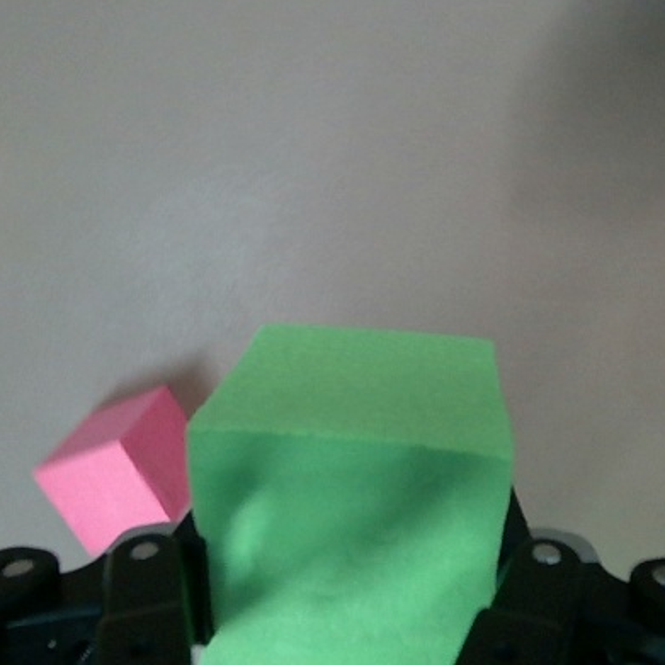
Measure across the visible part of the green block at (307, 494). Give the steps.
True size ≈ 5.8 cm
Edge pixels: (193, 494), (509, 494)
Size in the image = 509 − 193 = 316 px
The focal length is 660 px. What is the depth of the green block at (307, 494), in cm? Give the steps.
Distance = focal length × true size ÷ size in the image = 660 × 5.8 ÷ 316 = 12.1 cm
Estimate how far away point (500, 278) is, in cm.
35.6
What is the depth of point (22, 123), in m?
0.349
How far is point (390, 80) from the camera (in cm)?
32.5
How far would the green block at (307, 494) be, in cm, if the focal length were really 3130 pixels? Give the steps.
Distance = focal length × true size ÷ size in the image = 3130 × 5.8 ÷ 316 = 57.4 cm
